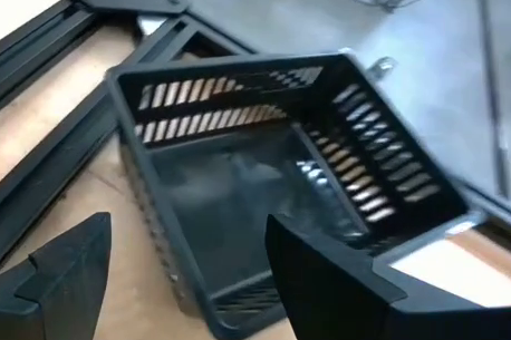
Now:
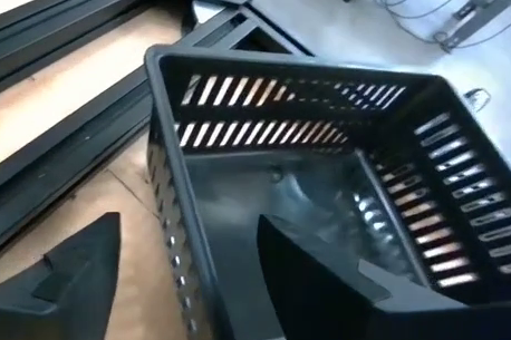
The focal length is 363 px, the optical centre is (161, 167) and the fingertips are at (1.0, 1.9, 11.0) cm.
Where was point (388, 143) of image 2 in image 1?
[318, 112]
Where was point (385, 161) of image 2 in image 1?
[319, 127]
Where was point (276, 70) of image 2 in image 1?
[212, 71]
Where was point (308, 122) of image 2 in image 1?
[248, 106]
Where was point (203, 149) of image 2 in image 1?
[165, 142]
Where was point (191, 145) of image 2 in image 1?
[154, 141]
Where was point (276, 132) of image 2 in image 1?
[222, 118]
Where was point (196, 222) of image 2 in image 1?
[165, 205]
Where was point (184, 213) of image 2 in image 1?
[154, 199]
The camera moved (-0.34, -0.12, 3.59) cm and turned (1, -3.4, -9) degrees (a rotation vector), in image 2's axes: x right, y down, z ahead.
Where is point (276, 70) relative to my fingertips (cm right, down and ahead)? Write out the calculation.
Same point in image 1: (212, 71)
Lens distortion: small
Corrected for the turn = (212, 71) rotated by (-1, 3.4, 9) degrees = (248, 88)
Shift in x = 248 − 276 = -28 px
Pixels from centre = 248 − 161 = 87 px
Depth = (focal length × move right − pixels from centre × move ahead) ÷ shift = (363 × (-0.34) − 87 × 3.59) ÷ (-28) = (-123.42 − 312.33) ÷ (-28) = -435.75 ÷ (-28) = 15.6 cm
Right of the camera = (x − centre x) × depth ÷ focal length = (276 − 161) × 15.6 ÷ 363 = 4.9 cm
Down from the camera = (y − centre y) × depth ÷ focal length = (70 − 167) × 15.6 ÷ 363 = -4.2 cm
Offset = (right, down, depth) − fingertips = (4.9, -4.2, 15.6) − (1.0, 1.9, 11.0) = (3.9, -6.1, 4.6) cm
Would the fingertips close on that exact spot? no
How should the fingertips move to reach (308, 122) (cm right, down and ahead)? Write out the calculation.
Same point in image 1: (248, 106)
Lens distortion: small
Corrected for the turn = (248, 106) rotated by (-1, 3.4, 9) degrees = (279, 128)
Shift in x = 279 − 308 = -29 px
Pixels from centre = 279 − 161 = 118 px
Depth = (focal length × move right − pixels from centre × move ahead) ÷ shift = (363 × (-0.34) − 118 × 3.59) ÷ (-29) = (-123.42 − 423.62) ÷ (-29) = -547.04 ÷ (-29) = 18.9 cm
Right of the camera = (x − centre x) × depth ÷ focal length = (308 − 161) × 18.9 ÷ 363 = 7.7 cm
Down from the camera = (y − centre y) × depth ÷ focal length = (122 − 167) × 18.9 ÷ 363 = -2.3 cm
Offset = (right, down, depth) − fingertips = (7.7, -2.3, 18.9) − (1.0, 1.9, 11.0) = (6.7, -4.2, 7.9) cm
Would the fingertips close on that exact spot? no
